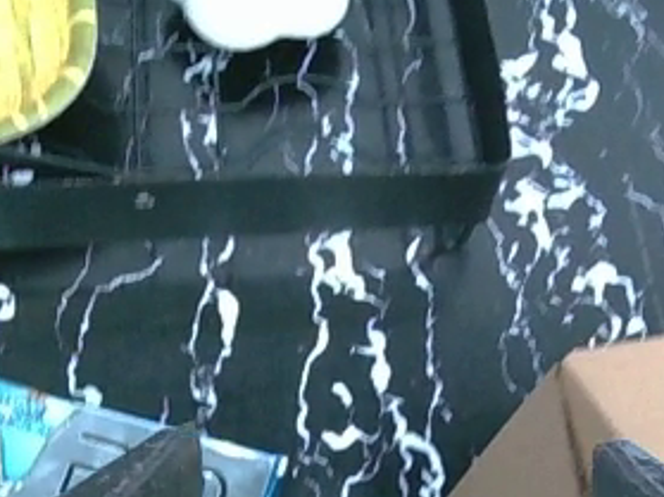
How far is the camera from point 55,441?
359 millimetres

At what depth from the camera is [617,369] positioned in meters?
0.23

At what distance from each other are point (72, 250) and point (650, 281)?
0.909ft

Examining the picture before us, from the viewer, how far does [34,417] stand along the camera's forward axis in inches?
14.31

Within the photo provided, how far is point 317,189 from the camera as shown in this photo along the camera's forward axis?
387 mm

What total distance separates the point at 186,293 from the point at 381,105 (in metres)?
0.14

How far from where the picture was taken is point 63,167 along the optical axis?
377mm

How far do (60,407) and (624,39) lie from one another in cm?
35.7

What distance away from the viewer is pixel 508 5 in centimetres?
52.3

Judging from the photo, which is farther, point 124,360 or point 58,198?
point 124,360

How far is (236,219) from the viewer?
405mm

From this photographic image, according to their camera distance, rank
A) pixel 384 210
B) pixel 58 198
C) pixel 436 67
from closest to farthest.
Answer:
pixel 58 198 → pixel 384 210 → pixel 436 67

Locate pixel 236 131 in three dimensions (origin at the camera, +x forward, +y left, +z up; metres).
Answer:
(0.474, 0.046, 0.057)

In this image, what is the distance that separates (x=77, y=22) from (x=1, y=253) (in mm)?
109

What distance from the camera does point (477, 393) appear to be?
41.8 centimetres

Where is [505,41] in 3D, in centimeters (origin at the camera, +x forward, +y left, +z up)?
(51.1, -9.5, 11.2)

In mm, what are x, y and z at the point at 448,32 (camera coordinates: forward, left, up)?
(512, -64, 117)

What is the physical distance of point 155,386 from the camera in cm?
41.2

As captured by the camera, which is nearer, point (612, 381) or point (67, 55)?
point (612, 381)

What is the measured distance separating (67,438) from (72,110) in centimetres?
18.1

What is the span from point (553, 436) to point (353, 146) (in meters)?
0.26

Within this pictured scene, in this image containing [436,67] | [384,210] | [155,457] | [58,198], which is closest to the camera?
[155,457]

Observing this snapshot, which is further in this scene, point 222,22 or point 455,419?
point 222,22
